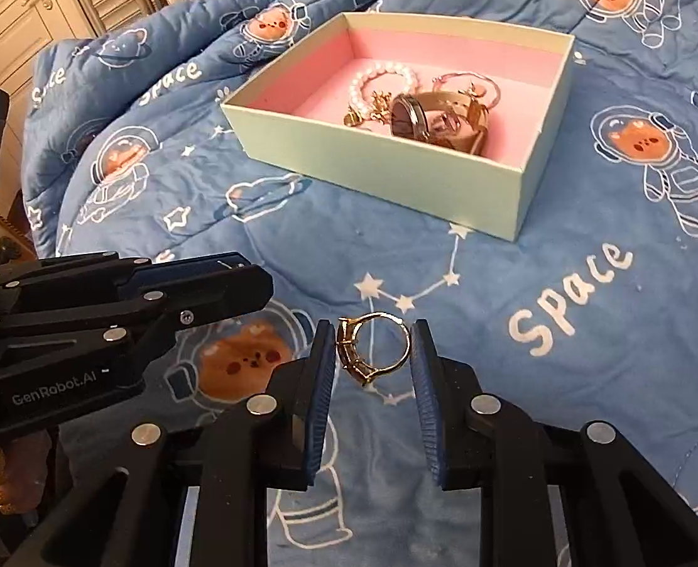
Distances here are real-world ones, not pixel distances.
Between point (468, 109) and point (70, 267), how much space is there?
0.246 m

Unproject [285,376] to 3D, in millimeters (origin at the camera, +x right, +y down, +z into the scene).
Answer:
(-17, 25, 98)

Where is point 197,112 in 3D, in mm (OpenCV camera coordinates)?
(-141, -151, 308)

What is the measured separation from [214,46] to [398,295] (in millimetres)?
314

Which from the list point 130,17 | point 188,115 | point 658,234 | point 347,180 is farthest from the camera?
point 130,17

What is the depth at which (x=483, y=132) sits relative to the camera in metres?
0.201

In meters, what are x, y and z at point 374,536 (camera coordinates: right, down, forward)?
(0.008, 0.096, 0.123)

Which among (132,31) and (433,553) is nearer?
(433,553)

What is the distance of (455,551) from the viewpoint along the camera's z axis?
0.114 m

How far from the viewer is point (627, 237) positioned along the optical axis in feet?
0.509

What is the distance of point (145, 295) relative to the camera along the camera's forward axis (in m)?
0.118

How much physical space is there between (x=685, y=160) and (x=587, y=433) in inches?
8.40

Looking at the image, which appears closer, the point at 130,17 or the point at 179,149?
the point at 179,149

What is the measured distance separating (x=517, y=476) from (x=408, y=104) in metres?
0.190

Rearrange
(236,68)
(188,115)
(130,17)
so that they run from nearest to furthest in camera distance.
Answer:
(188,115) < (236,68) < (130,17)

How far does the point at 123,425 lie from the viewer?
0.167 meters

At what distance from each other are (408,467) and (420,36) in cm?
29.2

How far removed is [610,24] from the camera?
21.2 centimetres

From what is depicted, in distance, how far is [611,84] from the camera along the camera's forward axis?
0.710ft

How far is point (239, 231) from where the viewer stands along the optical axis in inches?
8.87

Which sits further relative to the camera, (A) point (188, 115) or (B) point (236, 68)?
(B) point (236, 68)

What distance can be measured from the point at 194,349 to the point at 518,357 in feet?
0.498

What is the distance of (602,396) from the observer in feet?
0.415
